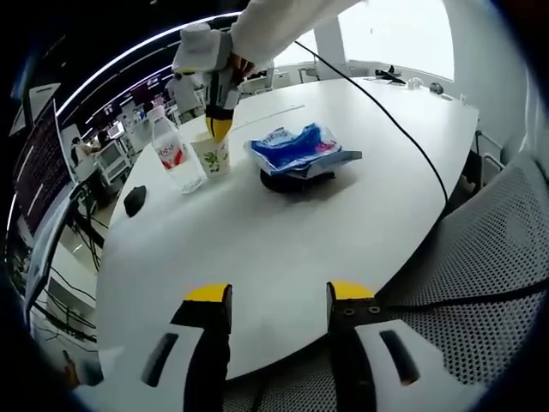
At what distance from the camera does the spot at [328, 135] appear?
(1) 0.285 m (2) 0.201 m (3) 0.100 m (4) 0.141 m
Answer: (1)
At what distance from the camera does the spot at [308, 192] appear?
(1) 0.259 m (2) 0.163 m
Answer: (1)
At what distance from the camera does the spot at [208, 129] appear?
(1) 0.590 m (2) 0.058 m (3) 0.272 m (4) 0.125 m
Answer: (3)
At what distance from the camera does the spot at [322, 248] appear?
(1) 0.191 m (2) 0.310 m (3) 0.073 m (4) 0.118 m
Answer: (1)
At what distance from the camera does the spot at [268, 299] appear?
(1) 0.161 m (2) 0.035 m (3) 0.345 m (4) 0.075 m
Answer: (1)
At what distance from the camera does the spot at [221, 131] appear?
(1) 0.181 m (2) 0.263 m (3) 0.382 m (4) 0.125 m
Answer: (2)
